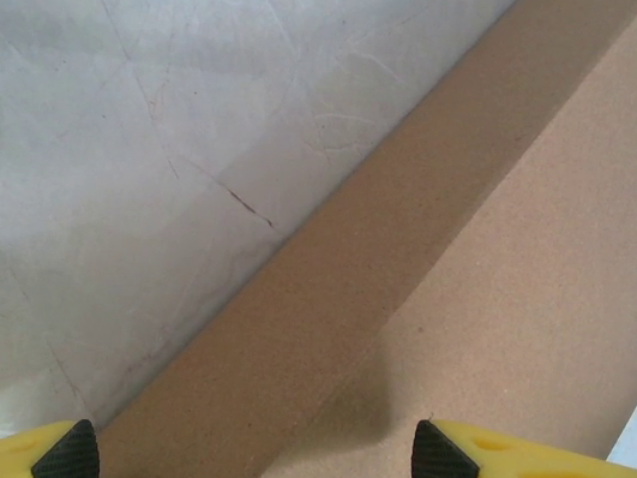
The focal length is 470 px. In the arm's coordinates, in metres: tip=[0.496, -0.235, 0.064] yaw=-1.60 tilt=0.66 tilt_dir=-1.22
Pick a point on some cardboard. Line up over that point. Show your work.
Cardboard: at (188, 448)
Where the gripper would land: (253, 445)
Gap right in the image ≈ -0.010 m
Gap up in the image ≈ 0.000 m
Image right, in the arm's axes = (cos(yaw), sin(yaw)) = (cos(-1.60), sin(-1.60)) = (-0.029, -1.000)
Image up, in the arm's axes = (-sin(yaw), cos(yaw)) = (1.000, -0.029)
Move = gap right × image right + gap up × image up = -0.010 × (-0.029, -1.000) + 0.000 × (1.000, -0.029) = (0.000, 0.010) m
Target = tip + move = (0.496, -0.235) + (0.000, 0.010) = (0.496, -0.225) m
Length of the move = √(0.000² + 0.010²) = 0.010 m
Lined up before the move (within 0.02 m)? 0.010 < 0.02, so yes
